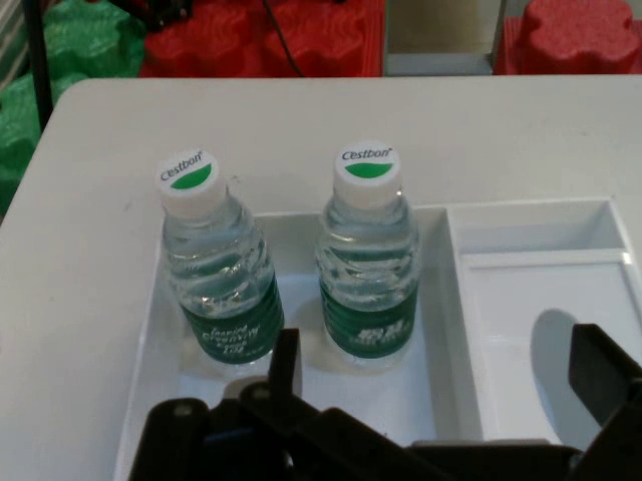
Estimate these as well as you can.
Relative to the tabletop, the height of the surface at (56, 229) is 0.0 in.
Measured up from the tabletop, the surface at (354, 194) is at 7.2 in.
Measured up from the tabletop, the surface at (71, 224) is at 0.0 in.
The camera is 15.8 in above the tabletop.
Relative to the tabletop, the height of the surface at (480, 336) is 2.9 in.
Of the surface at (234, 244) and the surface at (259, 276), the surface at (259, 276) is lower.
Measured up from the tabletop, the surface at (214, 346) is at 2.4 in.
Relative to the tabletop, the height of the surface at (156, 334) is 2.4 in.
